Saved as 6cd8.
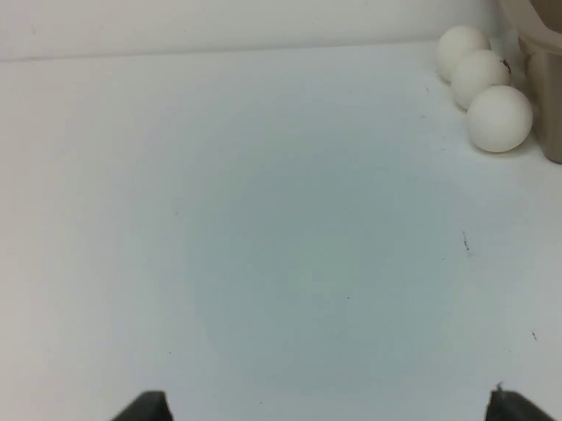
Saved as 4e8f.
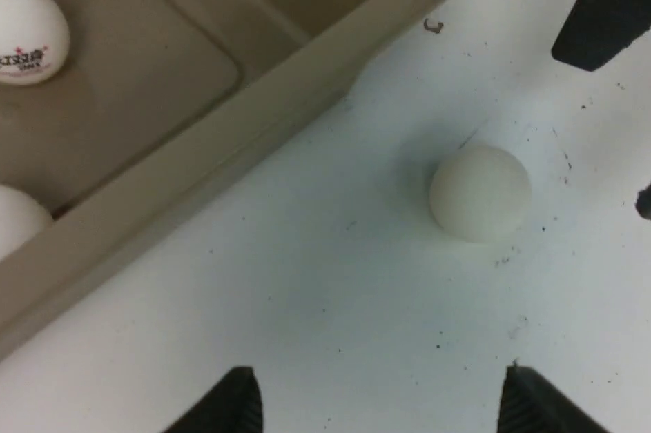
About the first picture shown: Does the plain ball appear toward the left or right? Right
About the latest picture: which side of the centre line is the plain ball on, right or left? Right
